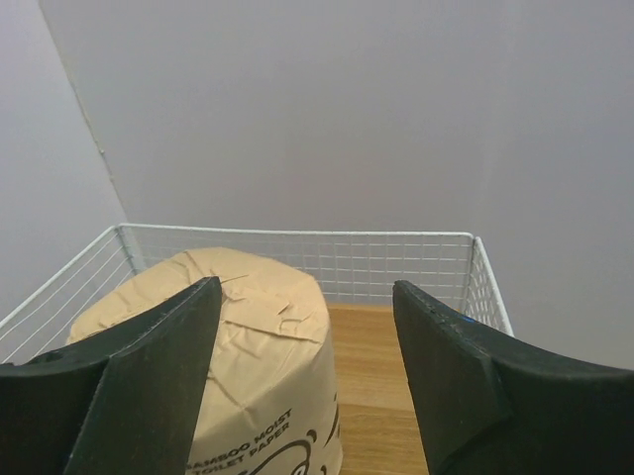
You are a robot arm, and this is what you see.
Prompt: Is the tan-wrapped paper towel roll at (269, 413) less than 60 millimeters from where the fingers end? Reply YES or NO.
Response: YES.

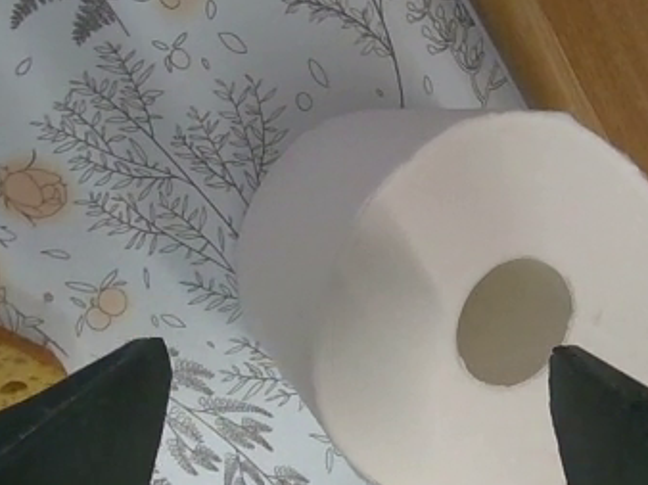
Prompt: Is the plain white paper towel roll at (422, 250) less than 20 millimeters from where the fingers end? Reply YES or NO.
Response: NO.

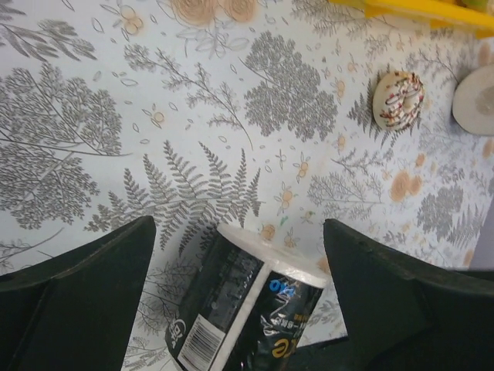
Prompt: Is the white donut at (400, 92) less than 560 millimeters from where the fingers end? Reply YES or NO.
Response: YES.

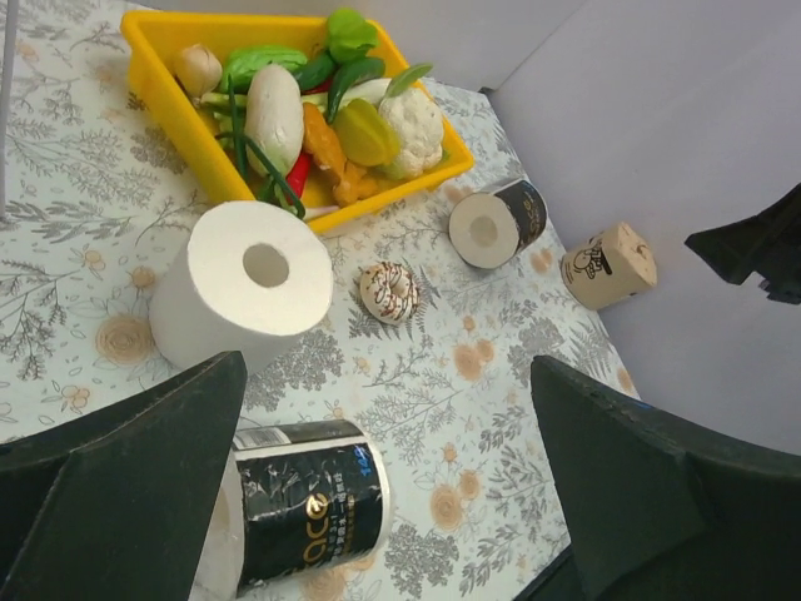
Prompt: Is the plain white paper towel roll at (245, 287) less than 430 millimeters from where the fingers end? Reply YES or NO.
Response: YES.

